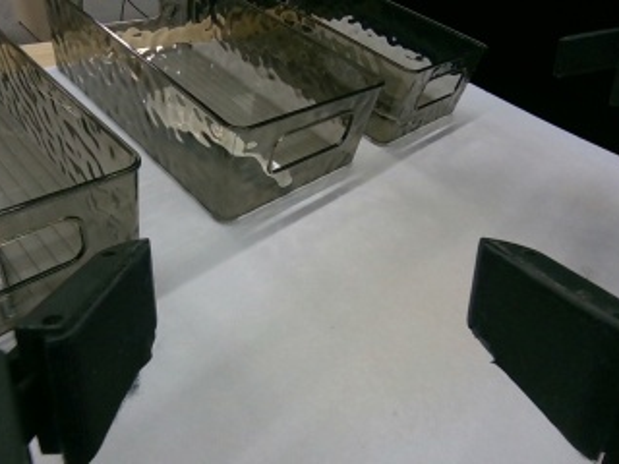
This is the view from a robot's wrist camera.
Q1. How do point (494, 136) and point (337, 60) compare, which is closer to the camera?
A1. Point (337, 60).

Q2. Looking at this photo, what's the depth of point (389, 258)?
A2. About 11.9 inches.

Q3. Next, the distance between point (370, 352) and point (389, 258).
A3. About 3.2 inches.

Q4. What depth does the camera see point (370, 352) at?
A4. About 9.6 inches.

Q5. depth check: point (339, 113) beyond point (312, 385)? Reply YES or NO.
A5. YES.

Q6. Depth estimate for point (320, 219), please.
A6. About 12.4 inches.

